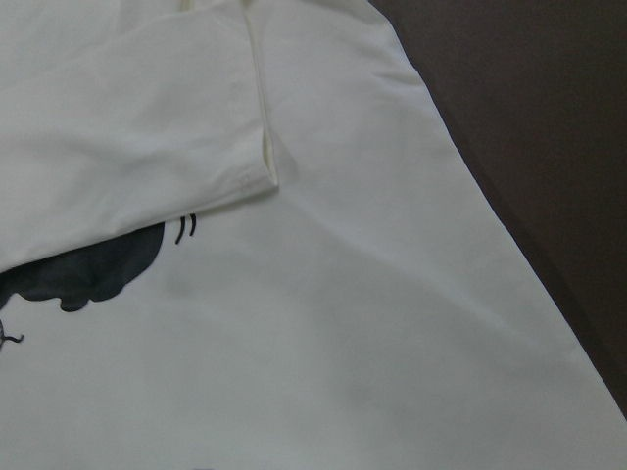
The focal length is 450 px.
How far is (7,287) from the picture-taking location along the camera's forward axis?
309mm

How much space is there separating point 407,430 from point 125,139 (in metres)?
0.237

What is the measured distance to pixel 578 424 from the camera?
0.672 ft

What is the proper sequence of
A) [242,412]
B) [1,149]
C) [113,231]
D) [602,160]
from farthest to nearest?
[1,149], [113,231], [242,412], [602,160]

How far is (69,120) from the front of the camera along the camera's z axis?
30.2 centimetres

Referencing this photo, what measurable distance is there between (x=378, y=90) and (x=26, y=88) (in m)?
0.248

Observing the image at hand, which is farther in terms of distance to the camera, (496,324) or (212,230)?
(212,230)

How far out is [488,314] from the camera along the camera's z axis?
0.721 feet

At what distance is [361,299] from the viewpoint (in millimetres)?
238

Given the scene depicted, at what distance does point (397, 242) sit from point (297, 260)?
2.18 inches

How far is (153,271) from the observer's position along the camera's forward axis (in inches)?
10.86

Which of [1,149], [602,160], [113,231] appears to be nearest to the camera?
[602,160]

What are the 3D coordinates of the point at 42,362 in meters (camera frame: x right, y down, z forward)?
(-0.178, 0.084, 0.295)

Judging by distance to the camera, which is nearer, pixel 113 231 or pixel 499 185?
pixel 499 185

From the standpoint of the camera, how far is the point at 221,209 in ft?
0.871

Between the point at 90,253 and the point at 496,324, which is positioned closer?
the point at 496,324

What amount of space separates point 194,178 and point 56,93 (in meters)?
0.127

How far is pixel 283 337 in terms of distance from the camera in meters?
0.248

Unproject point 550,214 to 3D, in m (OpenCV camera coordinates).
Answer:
(0.112, -0.009, 0.216)

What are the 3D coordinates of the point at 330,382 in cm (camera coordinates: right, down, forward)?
(0.8, 7.9, 23.9)

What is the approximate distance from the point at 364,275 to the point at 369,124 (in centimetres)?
8.1

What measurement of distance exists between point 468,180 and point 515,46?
72mm

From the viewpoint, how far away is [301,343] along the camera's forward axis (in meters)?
0.246
